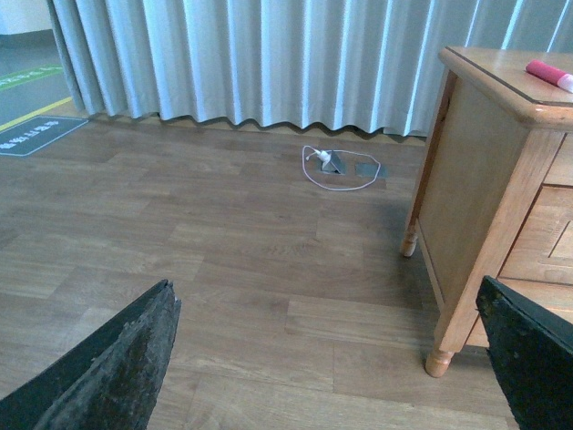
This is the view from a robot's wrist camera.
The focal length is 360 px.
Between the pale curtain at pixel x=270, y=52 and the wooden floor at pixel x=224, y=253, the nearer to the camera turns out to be the wooden floor.
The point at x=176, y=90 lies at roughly 1814 mm from the camera.
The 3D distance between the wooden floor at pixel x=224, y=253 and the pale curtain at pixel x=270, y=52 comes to 1045 mm.
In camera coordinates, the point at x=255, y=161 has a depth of 1524 mm.
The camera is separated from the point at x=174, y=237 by 1069 mm.
